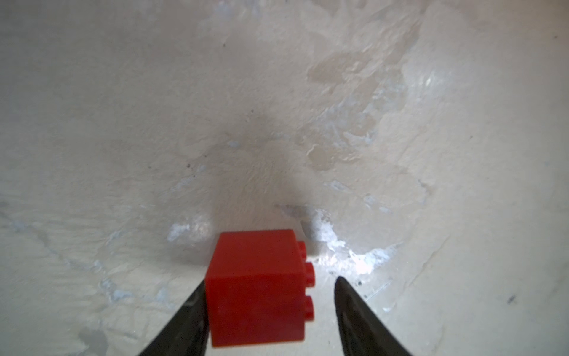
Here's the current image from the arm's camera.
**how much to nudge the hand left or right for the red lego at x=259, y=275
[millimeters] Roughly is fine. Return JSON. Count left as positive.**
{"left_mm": 4}

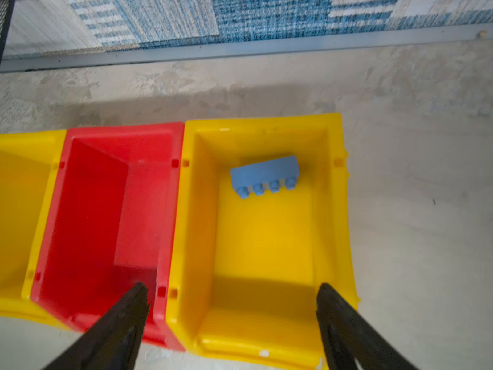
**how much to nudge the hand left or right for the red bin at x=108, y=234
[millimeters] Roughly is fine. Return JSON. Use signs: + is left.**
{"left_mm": 134}

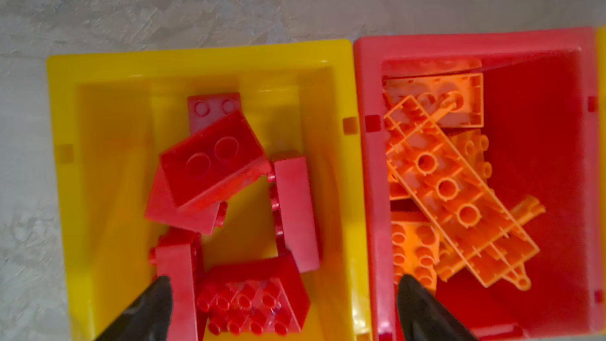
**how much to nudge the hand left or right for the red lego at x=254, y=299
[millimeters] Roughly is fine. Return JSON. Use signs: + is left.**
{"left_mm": 15}

